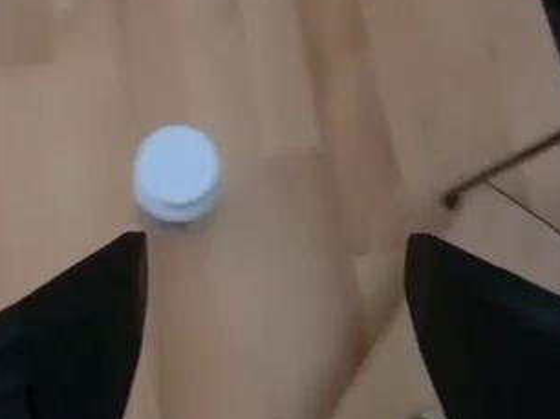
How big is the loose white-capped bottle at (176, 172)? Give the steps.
Actual size ≈ 5.7 cm
Edges: (176, 125), (176, 225)
Size in the image = 225 - 125 = 100 px
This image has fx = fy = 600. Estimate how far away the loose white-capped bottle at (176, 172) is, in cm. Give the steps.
Depth = focal length * actual size / size in the image = 600 * 5.7 / 100 = 34.2 cm
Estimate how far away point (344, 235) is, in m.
0.406
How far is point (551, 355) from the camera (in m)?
0.067
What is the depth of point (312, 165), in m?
0.418
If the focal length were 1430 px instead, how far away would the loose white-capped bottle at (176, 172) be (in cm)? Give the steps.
Depth = focal length * actual size / size in the image = 1430 * 5.7 / 100 = 81.5 cm
